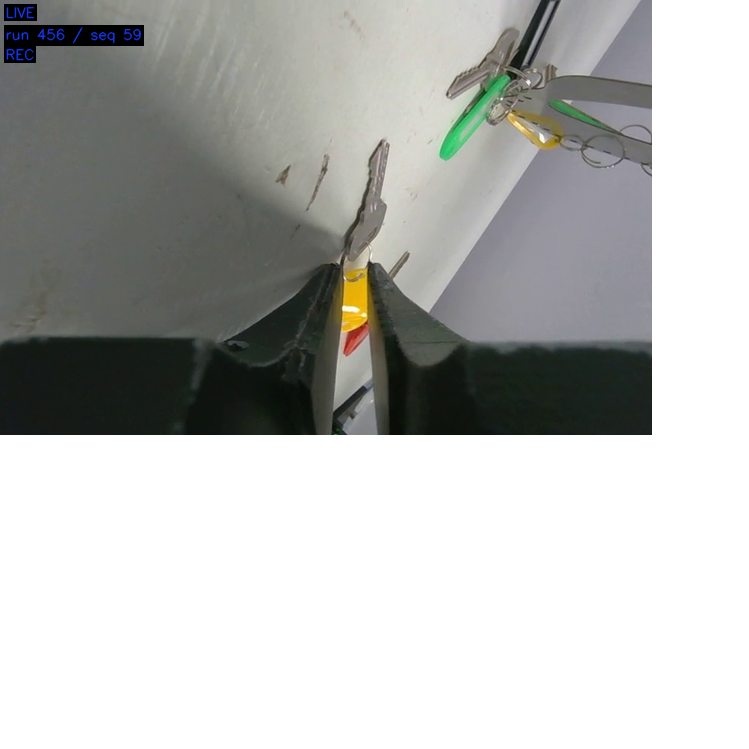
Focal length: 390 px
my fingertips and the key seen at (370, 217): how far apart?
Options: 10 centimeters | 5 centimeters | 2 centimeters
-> 2 centimeters
